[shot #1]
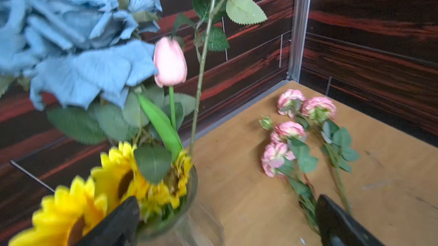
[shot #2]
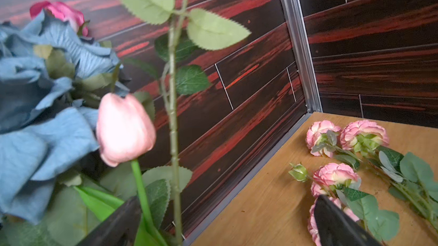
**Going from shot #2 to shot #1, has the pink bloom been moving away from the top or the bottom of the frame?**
the bottom

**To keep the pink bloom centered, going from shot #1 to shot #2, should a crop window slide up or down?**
down

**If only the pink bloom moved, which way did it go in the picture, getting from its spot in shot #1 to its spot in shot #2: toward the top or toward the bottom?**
toward the bottom

